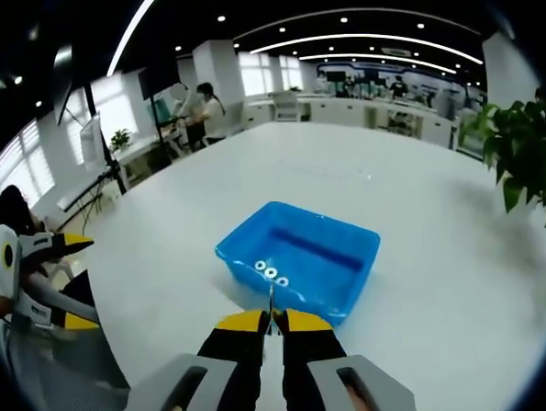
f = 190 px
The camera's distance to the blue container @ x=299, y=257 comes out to 0.26 m.
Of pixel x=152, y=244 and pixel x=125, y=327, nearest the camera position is pixel x=125, y=327.
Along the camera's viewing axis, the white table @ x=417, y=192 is 0.36 m out.
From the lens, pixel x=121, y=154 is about 1.81 m away.
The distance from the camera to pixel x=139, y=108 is 3.04 m.
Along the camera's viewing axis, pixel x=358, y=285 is 0.16 m out.
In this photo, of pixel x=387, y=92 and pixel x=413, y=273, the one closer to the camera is pixel x=413, y=273.
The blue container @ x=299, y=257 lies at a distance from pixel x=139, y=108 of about 4.56 m.
